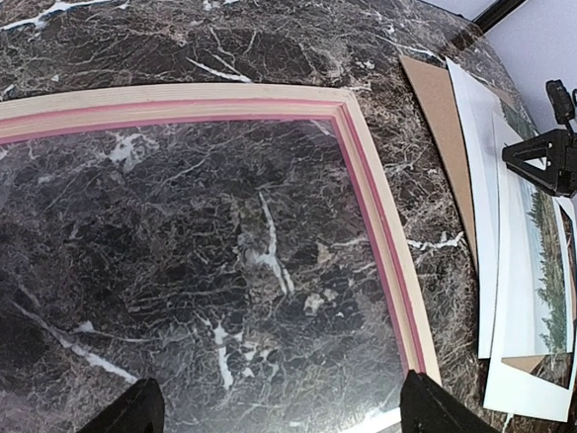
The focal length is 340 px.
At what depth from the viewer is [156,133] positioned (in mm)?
211

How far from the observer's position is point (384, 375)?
22.9 cm

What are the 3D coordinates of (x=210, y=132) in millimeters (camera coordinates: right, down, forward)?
(-54, -59, 229)

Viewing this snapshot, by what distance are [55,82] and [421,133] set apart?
33.7 cm

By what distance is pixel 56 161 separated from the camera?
17.7cm

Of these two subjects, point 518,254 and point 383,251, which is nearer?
point 383,251

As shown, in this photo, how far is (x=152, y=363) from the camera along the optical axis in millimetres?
169

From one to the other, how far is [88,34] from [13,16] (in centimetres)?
8.0

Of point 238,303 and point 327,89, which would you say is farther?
point 327,89

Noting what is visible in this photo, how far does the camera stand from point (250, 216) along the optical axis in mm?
222

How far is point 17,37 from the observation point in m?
0.18

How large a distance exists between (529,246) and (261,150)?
1.214 feet

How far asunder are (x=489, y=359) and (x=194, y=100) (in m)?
0.36

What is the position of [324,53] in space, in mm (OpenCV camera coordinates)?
(36, -160, 307)

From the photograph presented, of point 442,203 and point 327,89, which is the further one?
point 442,203

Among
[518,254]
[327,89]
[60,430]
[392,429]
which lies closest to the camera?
[60,430]

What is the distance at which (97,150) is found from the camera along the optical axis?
0.19m

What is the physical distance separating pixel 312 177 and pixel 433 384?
7.49 inches

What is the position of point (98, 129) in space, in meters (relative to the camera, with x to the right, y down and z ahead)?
(-0.125, -0.058, 0.194)

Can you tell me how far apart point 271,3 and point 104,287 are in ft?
1.00

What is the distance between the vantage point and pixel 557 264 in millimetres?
405

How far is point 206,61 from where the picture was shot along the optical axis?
24.6 cm

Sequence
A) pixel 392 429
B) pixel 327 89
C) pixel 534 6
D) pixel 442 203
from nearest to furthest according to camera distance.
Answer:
pixel 392 429
pixel 327 89
pixel 442 203
pixel 534 6
